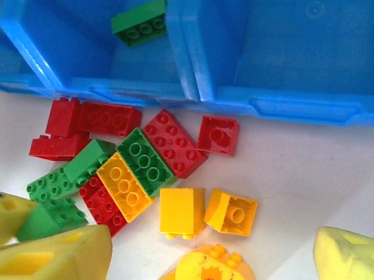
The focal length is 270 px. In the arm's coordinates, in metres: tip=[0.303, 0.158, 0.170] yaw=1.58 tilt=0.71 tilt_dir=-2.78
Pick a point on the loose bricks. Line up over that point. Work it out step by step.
Loose bricks: pixel (138, 166)
Spot straight below the gripper: (262, 213)
Error right in the image ≈ -0.118 m
Error up in the image ≈ 0.043 m
Image right, in the arm's axes = (cos(yaw), sin(yaw)) = (cos(1.58), sin(1.58)) = (-0.009, 1.000)
Image up, in the arm's axes = (-sin(yaw), cos(yaw)) = (-1.000, -0.009)
Move = error right · image right + error up · image up = -0.118 · (-0.009, 1.000) + 0.043 · (-1.000, -0.009) = (-0.042, -0.118) m
Goal = tip + move = (0.303, 0.158) + (-0.042, -0.118) = (0.261, 0.040) m
Length of the move = √((-0.042)² + (-0.118)²) = 0.125 m
Lined up to begin with (within 0.02 m)? 0.125 ≥ 0.02, so no
